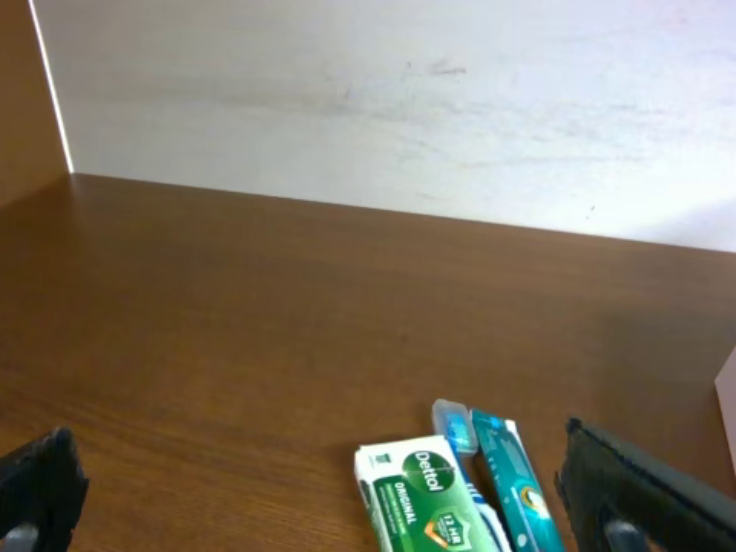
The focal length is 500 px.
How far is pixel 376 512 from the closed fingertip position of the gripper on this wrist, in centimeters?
17.9

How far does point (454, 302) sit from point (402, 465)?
0.717ft

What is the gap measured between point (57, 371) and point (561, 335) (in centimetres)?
40.0

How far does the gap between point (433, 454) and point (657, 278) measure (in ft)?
1.173

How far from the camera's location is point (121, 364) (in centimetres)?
36.7

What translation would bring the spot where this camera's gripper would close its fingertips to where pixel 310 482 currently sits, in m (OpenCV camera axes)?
(-0.025, 0.087, 0.195)

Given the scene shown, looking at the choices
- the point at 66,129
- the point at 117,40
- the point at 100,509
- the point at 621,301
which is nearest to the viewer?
the point at 100,509

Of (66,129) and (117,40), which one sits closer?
(117,40)

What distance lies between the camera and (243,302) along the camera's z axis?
1.470ft

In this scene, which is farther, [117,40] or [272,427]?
[117,40]

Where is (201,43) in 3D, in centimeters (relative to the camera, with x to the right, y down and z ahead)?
(-20.2, -28.2, 58.6)

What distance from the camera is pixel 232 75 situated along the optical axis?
1.969 ft

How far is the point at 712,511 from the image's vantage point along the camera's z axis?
66 millimetres

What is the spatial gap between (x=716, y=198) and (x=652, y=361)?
0.904 ft

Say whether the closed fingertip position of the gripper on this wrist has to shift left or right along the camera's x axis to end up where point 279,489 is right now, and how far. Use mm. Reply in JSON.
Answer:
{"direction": "left", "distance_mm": 42}

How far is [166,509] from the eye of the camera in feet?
0.878

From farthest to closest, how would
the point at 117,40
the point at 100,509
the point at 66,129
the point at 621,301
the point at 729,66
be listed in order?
the point at 66,129 > the point at 117,40 > the point at 729,66 > the point at 621,301 > the point at 100,509

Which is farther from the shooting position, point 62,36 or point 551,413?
point 62,36

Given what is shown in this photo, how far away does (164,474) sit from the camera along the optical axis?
287mm

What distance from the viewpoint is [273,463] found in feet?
0.981

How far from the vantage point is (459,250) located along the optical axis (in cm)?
55.6

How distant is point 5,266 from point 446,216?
1.641 ft

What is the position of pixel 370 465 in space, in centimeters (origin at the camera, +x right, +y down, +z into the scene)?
(0.1, 10.4, 27.3)

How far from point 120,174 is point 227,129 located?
198mm

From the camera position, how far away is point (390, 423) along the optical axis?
33.3 cm

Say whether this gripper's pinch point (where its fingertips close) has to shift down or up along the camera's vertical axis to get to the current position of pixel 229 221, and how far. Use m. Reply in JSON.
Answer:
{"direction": "up", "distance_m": 0.100}

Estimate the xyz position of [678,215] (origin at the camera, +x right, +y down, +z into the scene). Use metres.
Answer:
(0.346, -0.068, 0.584)
